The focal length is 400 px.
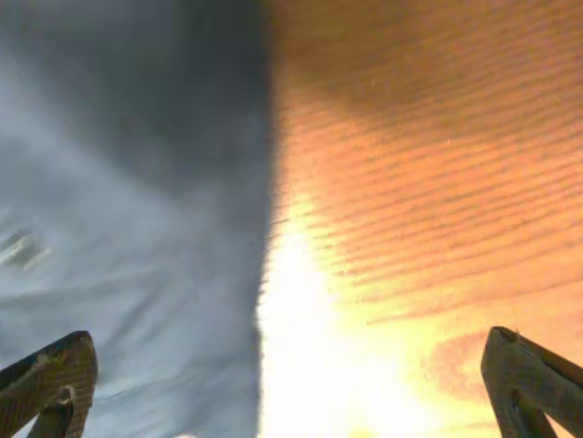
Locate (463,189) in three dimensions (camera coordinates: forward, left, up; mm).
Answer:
(170, -74, 13)

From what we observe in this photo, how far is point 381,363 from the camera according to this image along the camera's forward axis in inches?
7.58

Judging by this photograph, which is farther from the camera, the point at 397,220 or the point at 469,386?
the point at 469,386

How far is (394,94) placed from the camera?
15.8 centimetres

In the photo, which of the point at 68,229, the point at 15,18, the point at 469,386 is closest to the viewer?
the point at 15,18

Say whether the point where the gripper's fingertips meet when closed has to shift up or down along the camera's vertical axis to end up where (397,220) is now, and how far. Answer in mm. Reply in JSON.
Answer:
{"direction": "up", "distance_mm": 34}

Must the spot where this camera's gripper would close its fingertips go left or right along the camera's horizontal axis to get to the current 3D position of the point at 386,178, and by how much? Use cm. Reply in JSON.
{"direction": "right", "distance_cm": 4.2}

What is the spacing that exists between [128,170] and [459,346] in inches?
6.80

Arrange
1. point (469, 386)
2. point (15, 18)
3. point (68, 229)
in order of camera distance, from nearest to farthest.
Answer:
point (15, 18), point (68, 229), point (469, 386)

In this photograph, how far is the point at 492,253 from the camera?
0.178m

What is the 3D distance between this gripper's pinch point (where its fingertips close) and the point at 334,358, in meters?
0.104

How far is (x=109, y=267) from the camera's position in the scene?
175 mm

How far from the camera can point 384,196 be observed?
170mm

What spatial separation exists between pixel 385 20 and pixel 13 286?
196mm

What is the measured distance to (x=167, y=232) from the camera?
0.171 m

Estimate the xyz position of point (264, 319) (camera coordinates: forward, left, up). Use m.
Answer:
(0.184, 0.013, -0.047)

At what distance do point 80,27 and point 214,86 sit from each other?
55 millimetres

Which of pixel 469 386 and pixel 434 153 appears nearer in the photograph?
pixel 434 153

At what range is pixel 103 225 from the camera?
169 mm

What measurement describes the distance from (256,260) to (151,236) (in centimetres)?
4.7

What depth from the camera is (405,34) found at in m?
0.152

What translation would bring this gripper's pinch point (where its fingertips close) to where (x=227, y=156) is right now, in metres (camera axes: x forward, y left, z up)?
(0.068, 0.025, 0.060)

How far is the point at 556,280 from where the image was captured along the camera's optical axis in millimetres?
183

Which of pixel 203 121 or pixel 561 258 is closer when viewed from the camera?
pixel 203 121

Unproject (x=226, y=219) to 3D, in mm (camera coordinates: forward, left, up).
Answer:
(170, 28, 0)

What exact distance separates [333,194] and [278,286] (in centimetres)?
4.9
